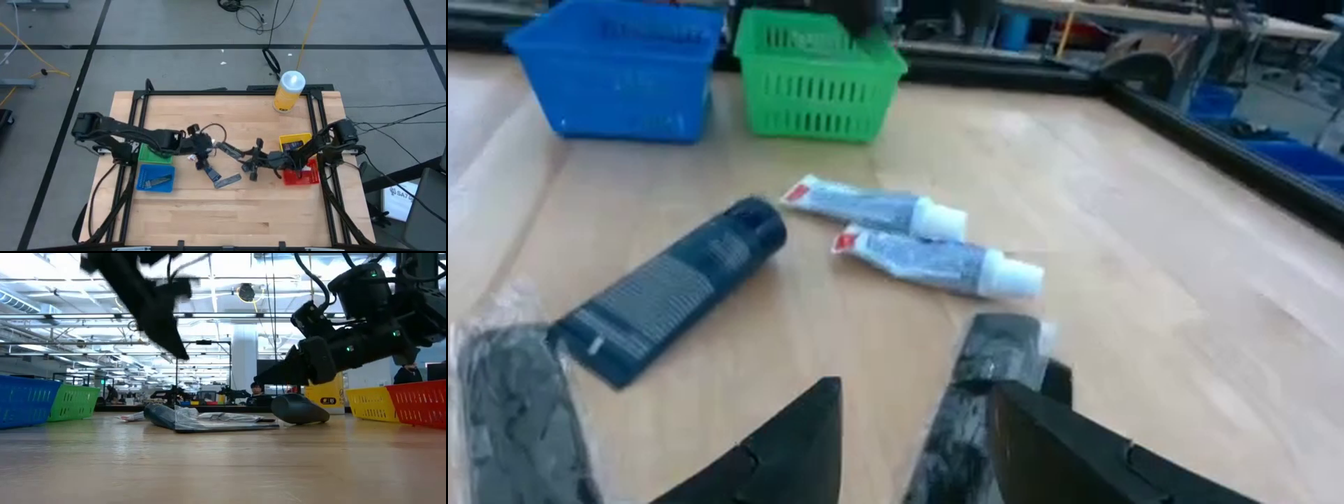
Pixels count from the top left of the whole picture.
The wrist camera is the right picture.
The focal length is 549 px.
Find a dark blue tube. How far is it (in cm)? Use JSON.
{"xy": [664, 294], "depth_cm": 21.2}
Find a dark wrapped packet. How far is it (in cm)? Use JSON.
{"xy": [967, 439], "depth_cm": 18.7}
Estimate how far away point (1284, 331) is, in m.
0.271
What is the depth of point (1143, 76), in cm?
58.2
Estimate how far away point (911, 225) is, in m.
0.280
